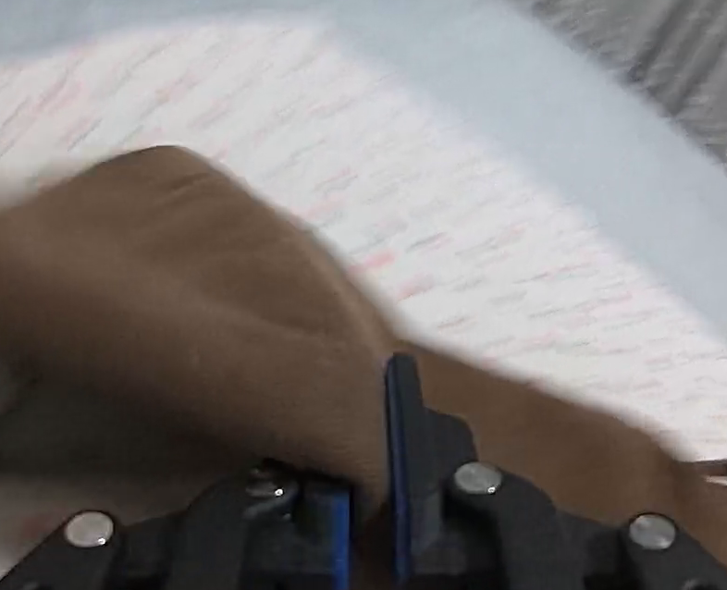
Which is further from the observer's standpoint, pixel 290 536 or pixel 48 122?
pixel 48 122

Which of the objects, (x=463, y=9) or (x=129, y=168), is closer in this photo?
(x=129, y=168)

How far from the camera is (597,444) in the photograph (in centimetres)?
23.0

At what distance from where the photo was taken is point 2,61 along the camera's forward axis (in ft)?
0.814

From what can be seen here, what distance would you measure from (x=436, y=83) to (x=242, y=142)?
0.273 meters

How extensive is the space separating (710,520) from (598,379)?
0.117 m

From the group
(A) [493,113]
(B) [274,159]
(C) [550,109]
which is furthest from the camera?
(C) [550,109]

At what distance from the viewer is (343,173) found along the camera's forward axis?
33.6 centimetres

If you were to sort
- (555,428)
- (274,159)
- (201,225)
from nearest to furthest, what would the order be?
(201,225)
(555,428)
(274,159)

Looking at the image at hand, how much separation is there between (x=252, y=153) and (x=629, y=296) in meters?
0.305

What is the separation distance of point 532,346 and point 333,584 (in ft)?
0.861

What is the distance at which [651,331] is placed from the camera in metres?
0.397

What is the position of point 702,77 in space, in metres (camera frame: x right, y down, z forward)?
(1.278, -0.782, 1.745)

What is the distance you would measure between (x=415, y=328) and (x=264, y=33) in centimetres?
28.1

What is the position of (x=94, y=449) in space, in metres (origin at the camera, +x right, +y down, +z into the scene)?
(-0.066, 0.040, 0.126)

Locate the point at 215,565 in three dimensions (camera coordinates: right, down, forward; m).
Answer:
(-0.019, 0.035, 0.065)

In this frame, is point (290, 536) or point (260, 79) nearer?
point (290, 536)

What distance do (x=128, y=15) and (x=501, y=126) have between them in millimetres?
352

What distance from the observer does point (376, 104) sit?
1.382 feet

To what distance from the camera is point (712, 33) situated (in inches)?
64.64

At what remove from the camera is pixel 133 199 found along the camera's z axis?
0.155 metres

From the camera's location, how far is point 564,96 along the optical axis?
0.722 m

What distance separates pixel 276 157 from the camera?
314 millimetres
